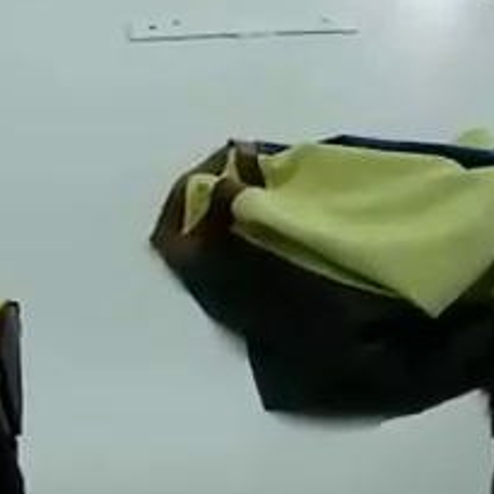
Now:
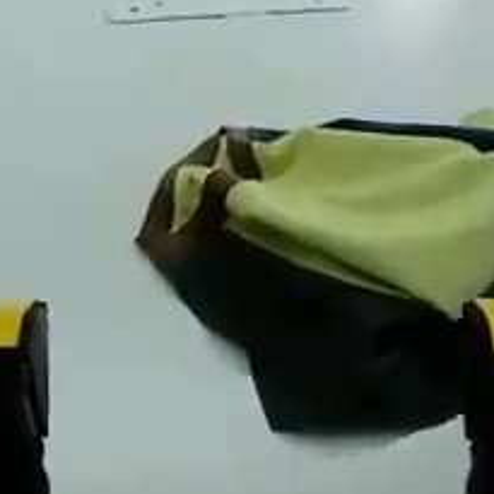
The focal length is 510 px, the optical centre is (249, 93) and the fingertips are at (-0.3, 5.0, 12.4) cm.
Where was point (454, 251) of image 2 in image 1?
[438, 258]
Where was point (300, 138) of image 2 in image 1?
[301, 152]
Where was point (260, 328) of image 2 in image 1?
[259, 320]
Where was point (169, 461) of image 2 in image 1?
[172, 436]
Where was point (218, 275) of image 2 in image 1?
[223, 273]
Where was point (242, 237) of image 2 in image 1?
[246, 239]
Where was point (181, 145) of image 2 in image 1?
[192, 156]
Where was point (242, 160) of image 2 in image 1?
[248, 170]
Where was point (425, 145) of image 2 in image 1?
[414, 161]
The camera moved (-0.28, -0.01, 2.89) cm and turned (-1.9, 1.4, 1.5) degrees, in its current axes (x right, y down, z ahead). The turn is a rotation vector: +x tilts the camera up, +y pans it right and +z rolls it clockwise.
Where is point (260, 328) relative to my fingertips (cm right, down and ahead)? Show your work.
Same point in image 1: (259, 320)
Lens distortion: large, but it has little effect on this depth
With the camera's turn undone = (259, 320) rotated by (1.9, -1.4, -1.5) degrees = (252, 300)
Disparity in y = 300 - 328 = -28 px
Pixels from centre = 300 - 93 = 207 px
Depth = (focal length * move down - pixels from centre * move ahead) / disparity = (510 * (-0.01) - 207 * 2.89) / (-28) = (-5.1 - 598.23) / (-28) = -603.33 / (-28) = 21.5 cm
Right of the camera ≈ 0.5 cm
Down from the camera ≈ 10.7 cm
Offset = (right, down, depth) - fingertips = (0.5, 10.7, 21.5) - (-0.3, 5.0, 12.4) = (0.8, 5.7, 9.1) cm
Between the fingers? no
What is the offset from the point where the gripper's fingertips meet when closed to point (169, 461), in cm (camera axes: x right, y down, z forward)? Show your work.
Same point in image 1: (172, 436)
Lens distortion: too large to triangulate
Estimated depth ≈ 16.7 cm
Right of the camera ≈ -3.2 cm
Down from the camera ≈ 15.1 cm
Offset = (right, down, depth) - fingertips = (-3.2, 15.1, 16.7) - (-0.3, 5.0, 12.4) = (-2.9, 10.1, 4.3) cm
Between the fingers? no
